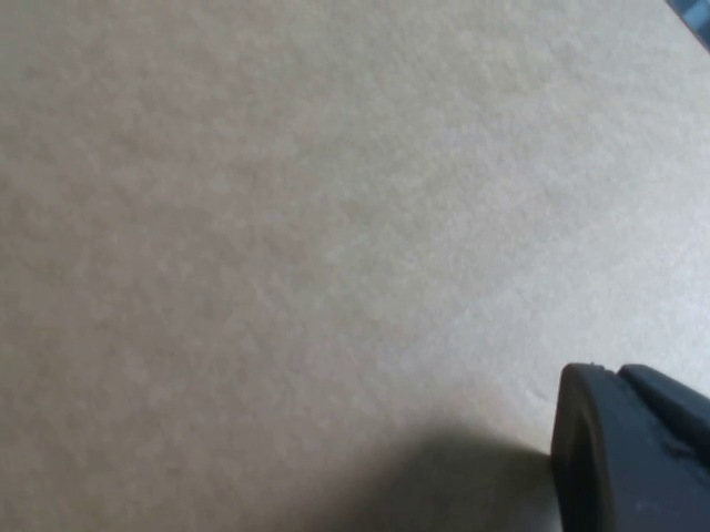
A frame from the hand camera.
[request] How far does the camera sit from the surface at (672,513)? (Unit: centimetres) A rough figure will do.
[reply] 7 centimetres
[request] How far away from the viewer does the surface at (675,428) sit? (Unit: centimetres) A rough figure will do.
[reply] 9 centimetres
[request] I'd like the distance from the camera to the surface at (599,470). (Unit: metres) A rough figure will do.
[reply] 0.08 metres
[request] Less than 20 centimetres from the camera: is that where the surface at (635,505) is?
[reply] yes
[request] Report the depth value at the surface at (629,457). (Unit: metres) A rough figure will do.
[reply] 0.08 metres
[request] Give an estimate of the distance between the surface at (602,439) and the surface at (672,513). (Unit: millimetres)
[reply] 17 millimetres
